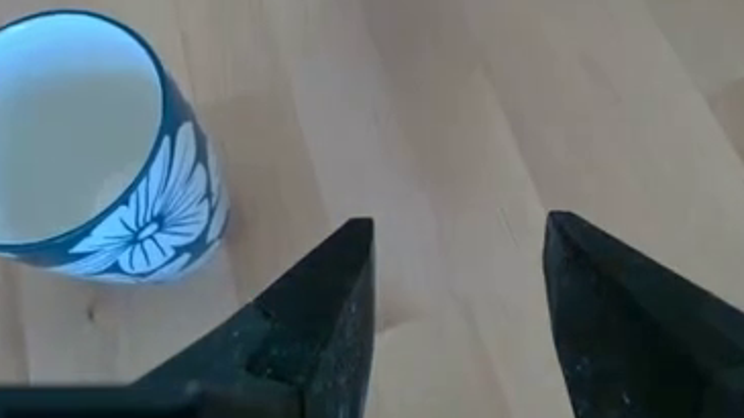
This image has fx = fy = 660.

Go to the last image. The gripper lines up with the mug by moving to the left.
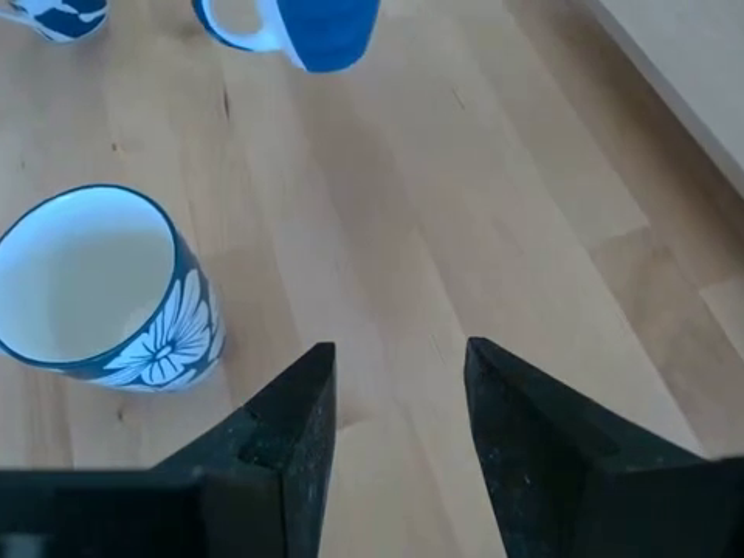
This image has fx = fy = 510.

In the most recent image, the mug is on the left.
